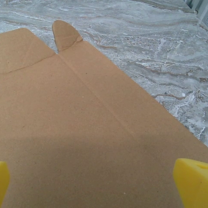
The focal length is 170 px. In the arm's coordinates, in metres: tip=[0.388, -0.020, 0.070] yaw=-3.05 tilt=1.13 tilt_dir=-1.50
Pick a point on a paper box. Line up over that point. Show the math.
Paper box: pixel (59, 125)
Where the gripper would land: (88, 191)
Offset right in the image ≈ -0.029 m
Offset up in the image ≈ 0.059 m
Image right, in the arm's axes = (cos(yaw), sin(yaw)) = (cos(-3.05), sin(-3.05)) = (-0.996, -0.091)
Image up, in the arm's axes = (-sin(yaw), cos(yaw)) = (0.091, -0.996)
Move = offset right · image right + offset up · image up = -0.029 · (-0.996, -0.091) + 0.059 · (0.091, -0.996) = (0.034, -0.056) m
New position = tip + move = (0.388, -0.020) + (0.034, -0.056) = (0.422, -0.076) m
Distance to move = √(0.034² + (-0.056)²) = 0.066 m
Lined up to begin with (within 0.02 m)? 0.066 ≥ 0.02, so no
